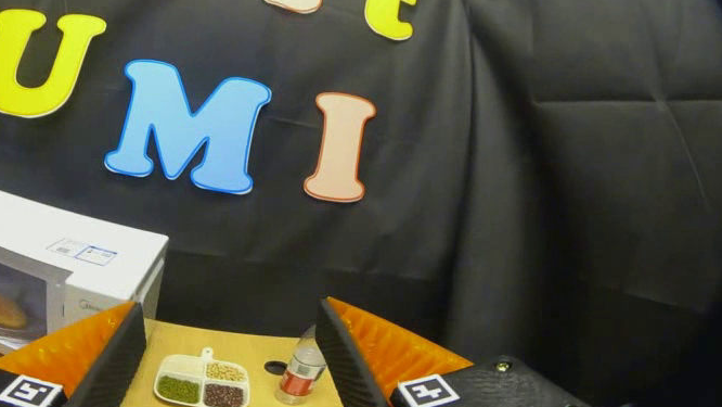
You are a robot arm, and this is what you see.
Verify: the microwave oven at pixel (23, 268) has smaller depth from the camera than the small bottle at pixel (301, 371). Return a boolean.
true
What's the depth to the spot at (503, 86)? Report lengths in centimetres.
roughly 82.8 centimetres
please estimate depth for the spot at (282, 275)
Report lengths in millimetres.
roughly 864 millimetres
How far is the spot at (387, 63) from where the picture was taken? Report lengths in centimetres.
roughly 92.5 centimetres
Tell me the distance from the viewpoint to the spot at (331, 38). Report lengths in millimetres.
roughly 849 millimetres
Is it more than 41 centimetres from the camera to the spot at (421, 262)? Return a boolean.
true
